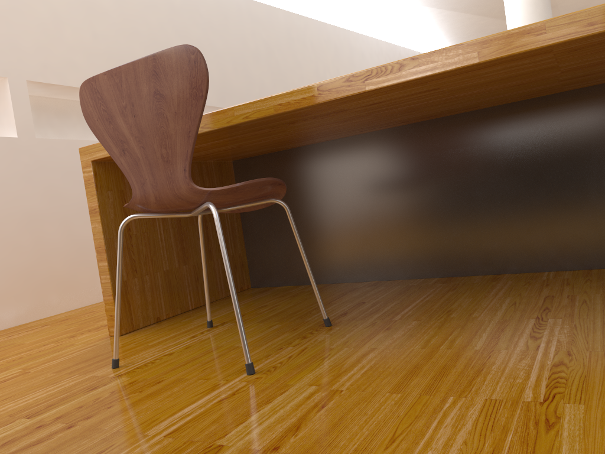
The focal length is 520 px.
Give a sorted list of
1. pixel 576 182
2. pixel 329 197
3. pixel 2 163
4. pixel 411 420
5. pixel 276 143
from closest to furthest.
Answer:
1. pixel 411 420
2. pixel 576 182
3. pixel 276 143
4. pixel 329 197
5. pixel 2 163

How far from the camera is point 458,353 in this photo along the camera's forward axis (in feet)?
3.34

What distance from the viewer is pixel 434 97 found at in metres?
1.38

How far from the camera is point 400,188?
1902 millimetres

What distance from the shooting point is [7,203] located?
7.22 ft

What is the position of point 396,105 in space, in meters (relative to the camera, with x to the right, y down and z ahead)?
(0.25, -0.33, 1.41)

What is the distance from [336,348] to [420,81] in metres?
0.62

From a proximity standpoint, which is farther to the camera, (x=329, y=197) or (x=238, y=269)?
(x=238, y=269)

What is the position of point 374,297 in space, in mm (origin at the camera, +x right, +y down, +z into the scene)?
(234, 226, 1694)

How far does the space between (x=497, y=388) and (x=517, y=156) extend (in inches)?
42.1

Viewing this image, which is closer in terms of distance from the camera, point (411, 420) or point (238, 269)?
point (411, 420)

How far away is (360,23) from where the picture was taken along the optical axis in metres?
6.23

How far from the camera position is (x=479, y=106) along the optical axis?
5.50 feet

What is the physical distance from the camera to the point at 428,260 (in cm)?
188

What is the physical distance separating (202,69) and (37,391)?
80cm

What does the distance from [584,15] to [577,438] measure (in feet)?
2.40

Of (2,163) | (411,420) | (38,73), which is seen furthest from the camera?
(38,73)

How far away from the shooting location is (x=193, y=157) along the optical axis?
193 centimetres

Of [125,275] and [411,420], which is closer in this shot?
[411,420]

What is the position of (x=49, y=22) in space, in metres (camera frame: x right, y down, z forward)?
(-1.19, -0.96, 2.46)

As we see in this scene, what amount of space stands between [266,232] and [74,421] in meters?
1.33

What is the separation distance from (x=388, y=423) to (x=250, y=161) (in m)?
1.59

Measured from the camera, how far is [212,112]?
4.52 feet
